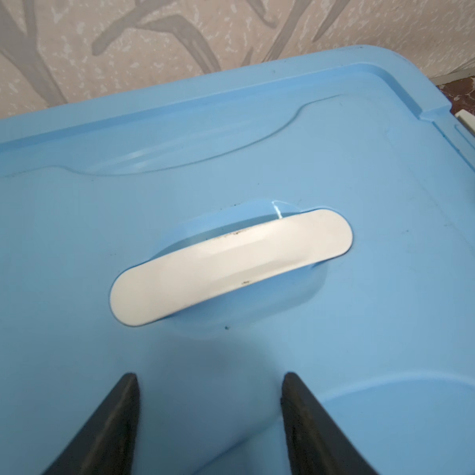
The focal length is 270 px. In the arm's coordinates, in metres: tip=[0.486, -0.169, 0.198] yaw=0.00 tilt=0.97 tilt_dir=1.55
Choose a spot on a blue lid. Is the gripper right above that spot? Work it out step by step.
Blue lid: pixel (432, 332)
Where the gripper would land: (208, 390)
Error right in the picture ≈ 0.092 m
Error up in the picture ≈ 0.019 m
Picture right, in the arm's axes = (cos(yaw), sin(yaw)) = (cos(0.00), sin(0.00)) = (1.000, 0.000)
Picture up, in the arm's axes = (-sin(yaw), cos(yaw)) = (0.000, 1.000)
Move = error right · picture right + error up · picture up = 0.092 · (1.000, 0.000) + 0.019 · (0.000, 1.000) = (0.092, 0.019) m
Goal = tip + move = (0.486, -0.169) + (0.092, 0.019) = (0.578, -0.150) m
Length of the move = √(0.092² + 0.019²) = 0.094 m
Lined up (within 0.02 m)? 0.094 ≥ 0.02, so no
